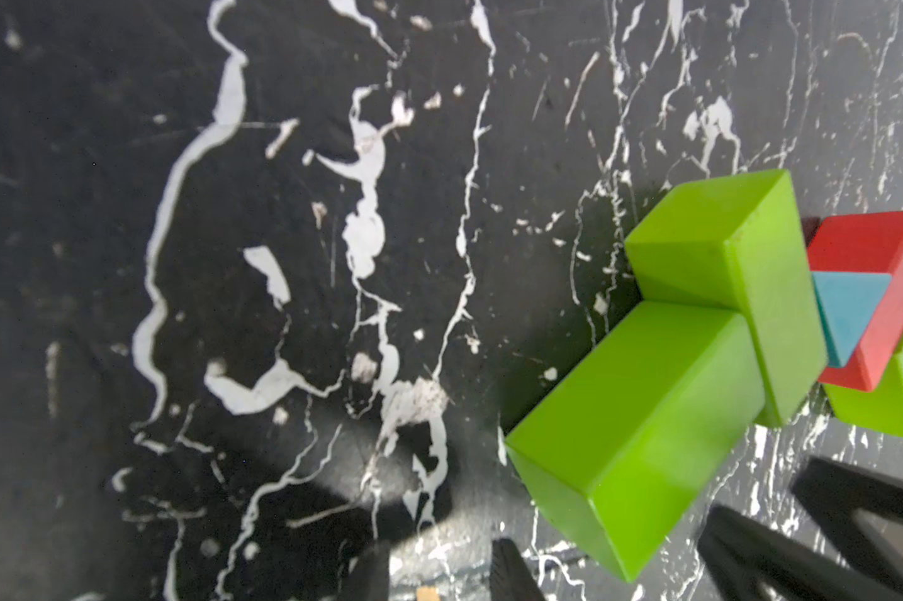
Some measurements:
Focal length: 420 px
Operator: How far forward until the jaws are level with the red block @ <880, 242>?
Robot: 8.3 centimetres
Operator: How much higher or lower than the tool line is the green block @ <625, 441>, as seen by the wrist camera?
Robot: 2.8 centimetres up
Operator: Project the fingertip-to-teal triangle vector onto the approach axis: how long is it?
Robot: 5.3 centimetres
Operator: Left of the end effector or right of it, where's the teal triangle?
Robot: right
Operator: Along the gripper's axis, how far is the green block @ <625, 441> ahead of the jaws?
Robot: 0.7 centimetres
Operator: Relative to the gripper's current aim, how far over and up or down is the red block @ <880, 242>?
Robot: 15.5 centimetres right, then 4.5 centimetres up
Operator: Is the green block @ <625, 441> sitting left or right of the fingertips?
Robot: right
